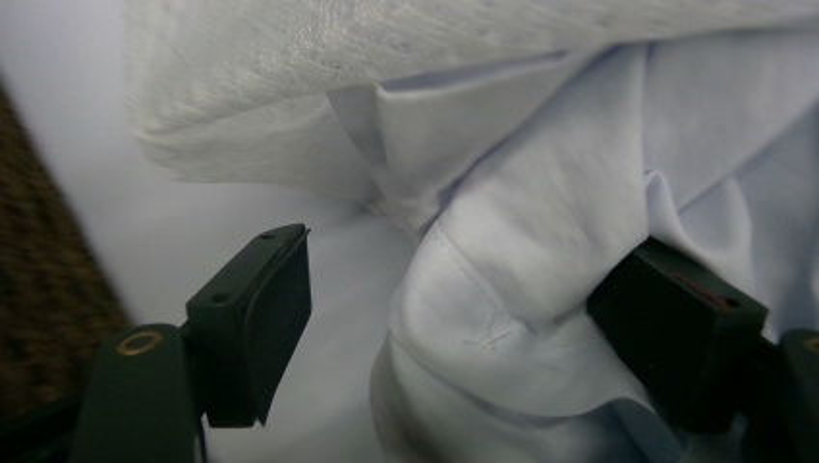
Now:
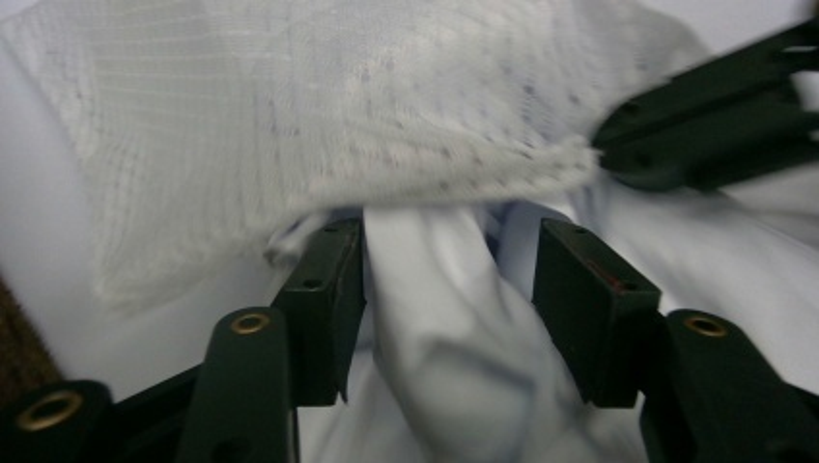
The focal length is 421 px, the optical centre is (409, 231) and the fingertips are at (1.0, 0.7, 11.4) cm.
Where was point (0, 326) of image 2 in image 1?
[31, 215]
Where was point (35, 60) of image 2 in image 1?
out of view
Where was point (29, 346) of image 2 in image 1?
[66, 243]
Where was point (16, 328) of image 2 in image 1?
[50, 218]
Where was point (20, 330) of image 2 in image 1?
[55, 221]
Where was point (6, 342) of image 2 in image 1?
[34, 236]
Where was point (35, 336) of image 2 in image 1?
[73, 224]
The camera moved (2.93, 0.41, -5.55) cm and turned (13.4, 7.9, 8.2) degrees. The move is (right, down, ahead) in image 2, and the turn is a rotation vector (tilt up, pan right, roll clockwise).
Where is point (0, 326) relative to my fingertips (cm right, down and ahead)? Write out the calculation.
In image 1: (31, 215)
Lens distortion: small
Without the rotation = (31, 215) rotated by (-13.4, -7.9, -8.2) degrees = (-98, 390)
Parallax in x = -98 - 0 = -98 px
Pixels from centre = -98 - 409 = -507 px
Depth = (focal length * move right - pixels from centre * move ahead) / parallax = (421 * 2.93 - (-507) * (-5.55)) / (-98) = (1233.53 - 2813.85) / (-98) = -1580.32 / (-98) = 16.1 cm
Right of the camera ≈ -15.8 cm
Down from the camera ≈ 3.7 cm
From the fingertips = (right, down, depth) - fingertips = (-15.8, 3.7, 16.1) - (1.0, 0.7, 11.4) = (-16.8, 3.0, 4.7) cm
Would the fingertips close on that exact spot? no
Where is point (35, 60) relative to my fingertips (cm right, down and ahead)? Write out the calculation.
In image 1: out of view, so can't triangulate
Estimated depth ≈ 21.5 cm
Right of the camera ≈ -19.3 cm
Down from the camera ≈ -8.8 cm
From the fingertips = (right, down, depth) - fingertips = (-19.3, -8.8, 21.5) - (1.0, 0.7, 11.4) = (-20.3, -9.5, 10.1) cm
Would the fingertips close on that exact spot? no
